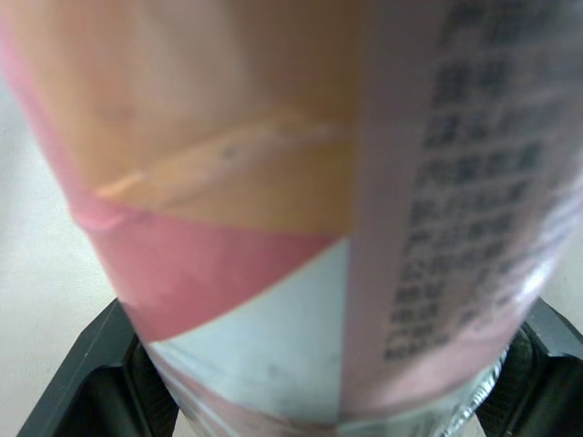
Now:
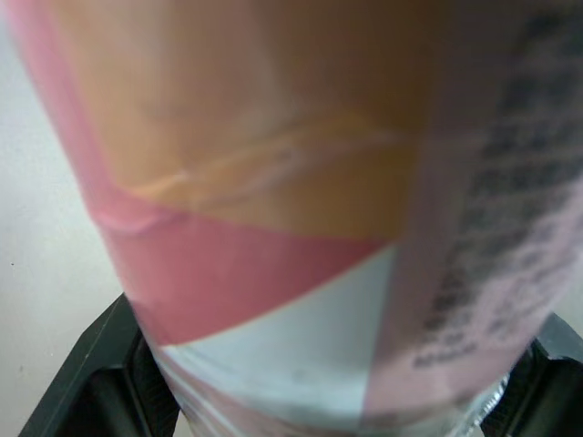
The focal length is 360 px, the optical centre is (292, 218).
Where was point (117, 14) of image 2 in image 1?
out of view
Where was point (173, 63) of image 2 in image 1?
out of view
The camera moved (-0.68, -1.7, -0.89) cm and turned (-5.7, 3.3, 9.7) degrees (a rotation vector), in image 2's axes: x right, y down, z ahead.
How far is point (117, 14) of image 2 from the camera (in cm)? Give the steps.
Same point in image 1: out of view, so can't triangulate
Estimated depth ~ 4.4 cm
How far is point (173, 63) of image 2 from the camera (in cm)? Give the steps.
Same point in image 1: out of view, so can't triangulate
Estimated depth ~ 4.3 cm
